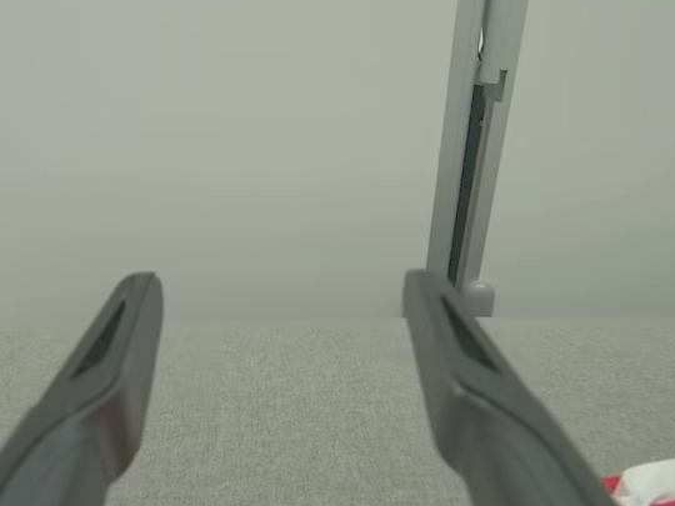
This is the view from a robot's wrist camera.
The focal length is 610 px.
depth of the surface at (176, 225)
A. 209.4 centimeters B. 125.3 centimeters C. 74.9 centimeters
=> C
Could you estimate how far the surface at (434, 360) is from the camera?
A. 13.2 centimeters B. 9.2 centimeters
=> B
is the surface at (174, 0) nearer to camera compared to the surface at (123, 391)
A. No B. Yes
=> A
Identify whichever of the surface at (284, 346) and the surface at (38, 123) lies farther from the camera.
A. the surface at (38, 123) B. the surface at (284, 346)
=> A
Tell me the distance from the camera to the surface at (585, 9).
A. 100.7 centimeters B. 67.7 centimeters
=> B
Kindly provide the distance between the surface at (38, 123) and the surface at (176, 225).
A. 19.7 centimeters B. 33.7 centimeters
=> A
